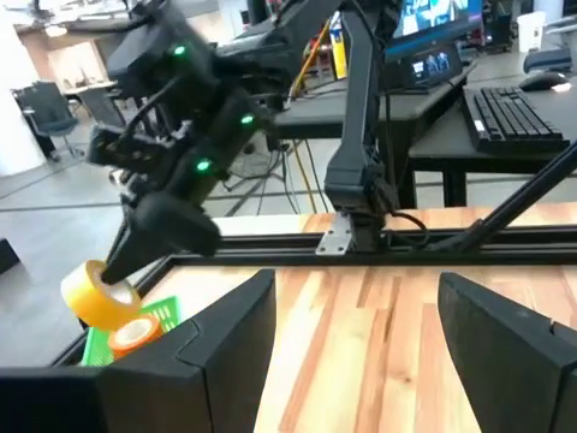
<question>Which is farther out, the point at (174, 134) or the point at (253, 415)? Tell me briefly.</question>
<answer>the point at (174, 134)</answer>
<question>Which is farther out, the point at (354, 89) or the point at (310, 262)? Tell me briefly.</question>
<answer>the point at (310, 262)</answer>
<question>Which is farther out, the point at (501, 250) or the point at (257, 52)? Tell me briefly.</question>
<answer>the point at (501, 250)</answer>
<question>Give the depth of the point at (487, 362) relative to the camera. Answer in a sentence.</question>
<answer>The depth is 7.6 centimeters.</answer>
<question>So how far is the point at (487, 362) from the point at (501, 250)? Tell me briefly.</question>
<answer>Estimated: 51.3 centimeters.</answer>
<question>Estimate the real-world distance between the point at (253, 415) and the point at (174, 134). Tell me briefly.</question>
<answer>Roughly 28.0 centimeters.</answer>
